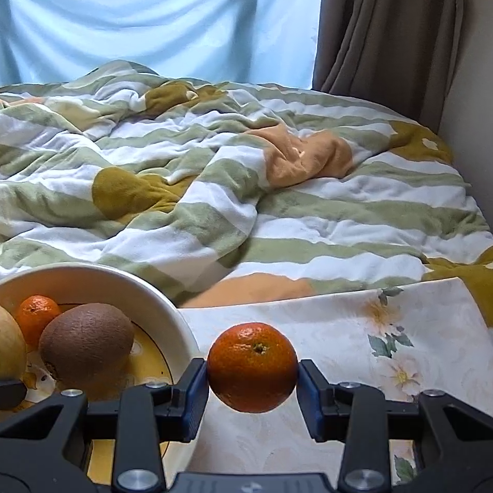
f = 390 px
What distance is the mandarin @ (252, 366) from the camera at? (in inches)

Around 4.9 in.

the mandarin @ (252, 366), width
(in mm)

Around 31 mm.

